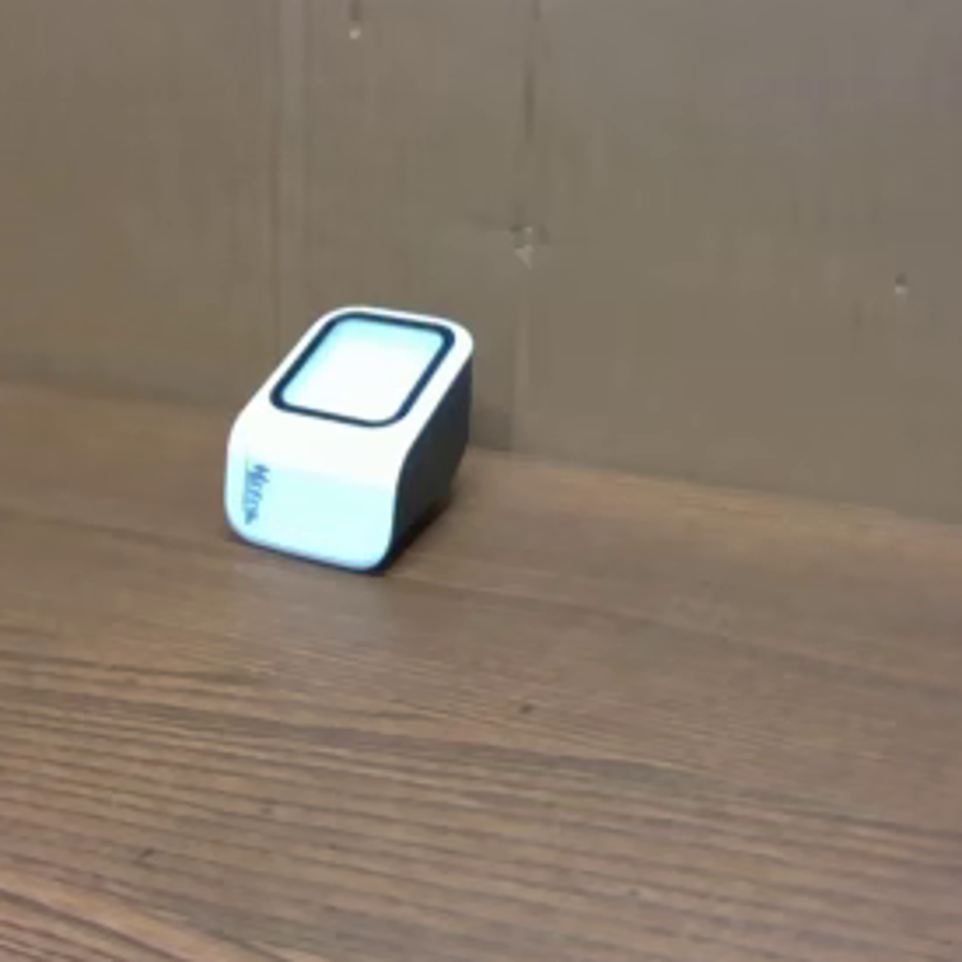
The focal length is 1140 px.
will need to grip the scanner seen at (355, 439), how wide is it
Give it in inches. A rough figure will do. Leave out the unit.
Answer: 4
